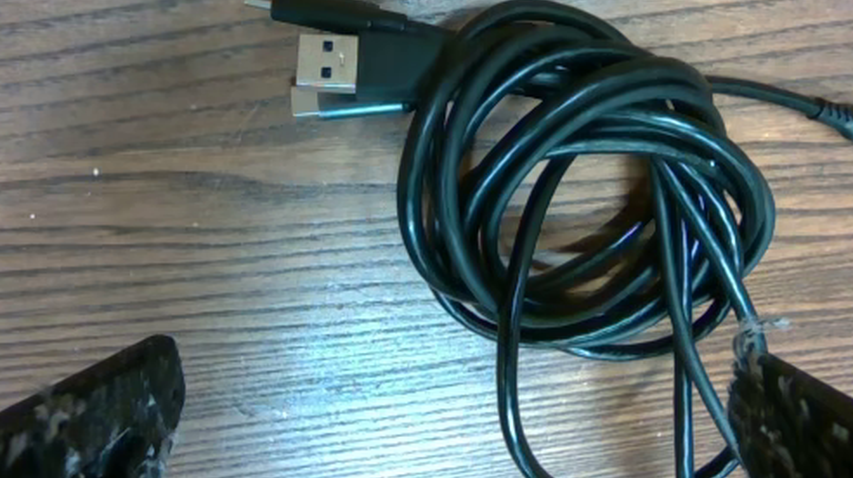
Splitting the image down the middle and listing items per half, on which half's list, left or right, does the coil at [670, 104] not appear?
Answer: left
Which side edge of the image, right or left, would the coil at [670, 104] reach if pushed sideways along the longest route out?
Answer: left
